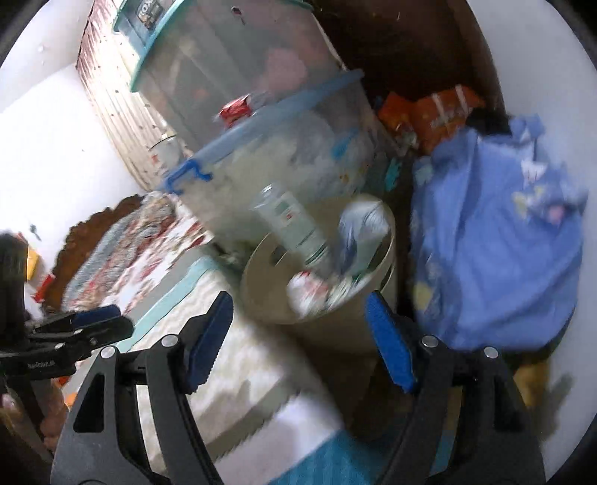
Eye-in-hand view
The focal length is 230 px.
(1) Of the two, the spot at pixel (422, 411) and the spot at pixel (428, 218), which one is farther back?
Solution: the spot at pixel (428, 218)
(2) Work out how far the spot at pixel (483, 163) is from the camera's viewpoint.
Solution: around 38.7 cm
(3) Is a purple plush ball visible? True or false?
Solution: false
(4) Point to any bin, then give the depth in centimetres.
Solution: (261, 284), 34.3 cm
